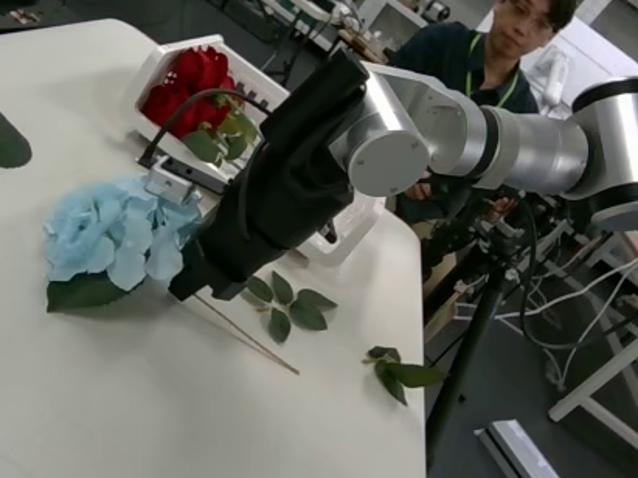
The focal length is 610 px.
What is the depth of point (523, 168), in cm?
55.3
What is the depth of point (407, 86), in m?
0.522
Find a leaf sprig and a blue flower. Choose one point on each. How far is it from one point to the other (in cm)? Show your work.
Leaf sprig: at (281, 304), depth ≈ 70.8 cm
Blue flower: at (126, 232), depth ≈ 52.8 cm
Offset across the image ≈ 16.8 cm
Depth offset = 70.8 - 52.8 = 18.0 cm
Straight-line distance = √(offset across the image² + depth offset²) = √(16.8² + 18.0²) = 24.6 cm
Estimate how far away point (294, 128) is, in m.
0.487
